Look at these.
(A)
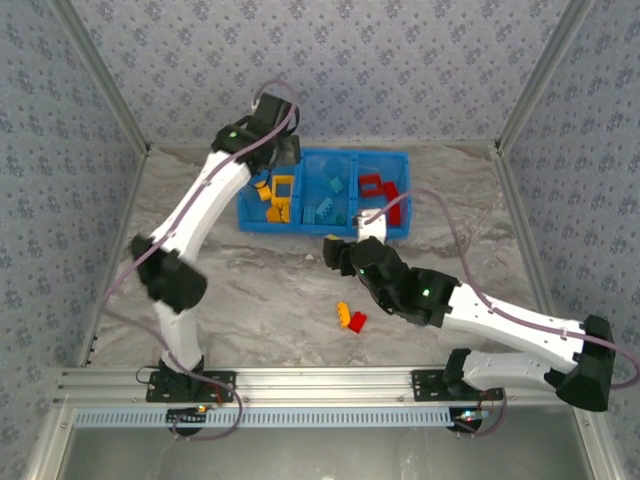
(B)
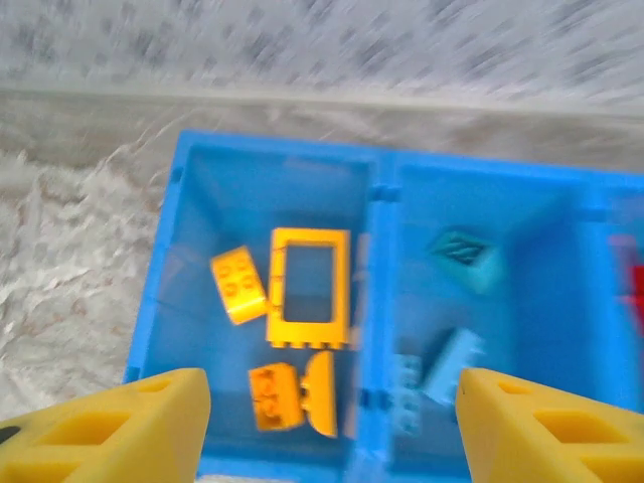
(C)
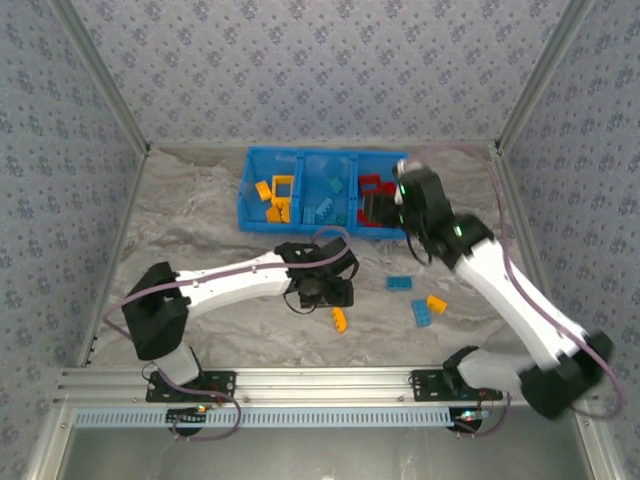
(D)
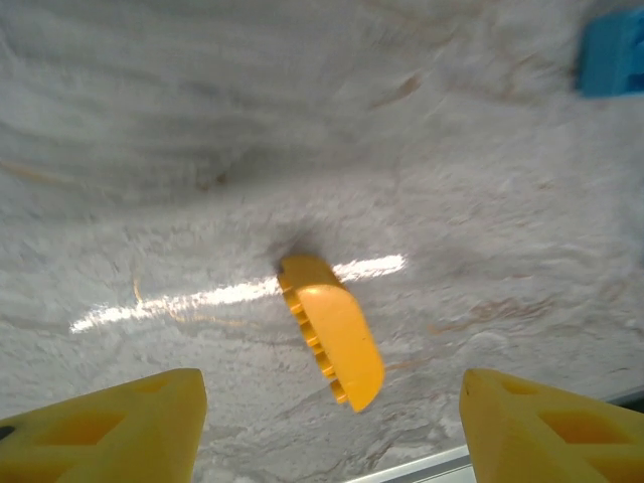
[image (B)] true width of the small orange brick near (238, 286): 0.034m
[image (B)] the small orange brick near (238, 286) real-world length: 0.059m
